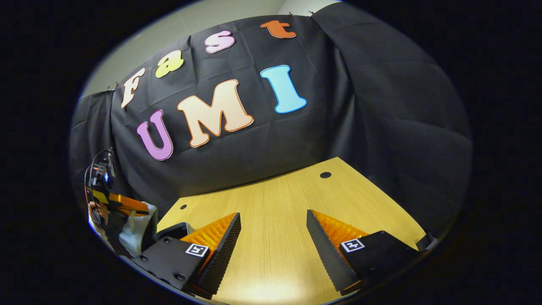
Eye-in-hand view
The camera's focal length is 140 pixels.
**Question:** How far is pixel (383, 165) from where the picture was taken?
A. 25 inches
B. 16 inches
C. 38 inches
**Answer:** A. 25 inches

**Question:** Tell me the distance between pixel (179, 209) and pixel (336, 165).
A. 39 inches
B. 14 inches
C. 66 inches
D. 23 inches
**Answer:** A. 39 inches

**Question:** Please tell me the depth of pixel (175, 205) as seen from the camera.
A. 28 inches
B. 10 inches
C. 17 inches
**Answer:** A. 28 inches

**Question:** depth of pixel (350, 71)
A. 21 inches
B. 45 inches
**Answer:** A. 21 inches

**Question:** Please tell me the depth of pixel (179, 209) as seen from the camera.
A. 26 inches
B. 45 inches
**Answer:** A. 26 inches

**Question:** What's the distance from my viewpoint to pixel (177, 180)?
A. 14 inches
B. 56 inches
C. 28 inches
**Answer:** C. 28 inches

**Question:** From pixel (175, 205), how far is pixel (350, 71)?
A. 59 inches
B. 106 inches
C. 191 inches
D. 345 inches
**Answer:** A. 59 inches

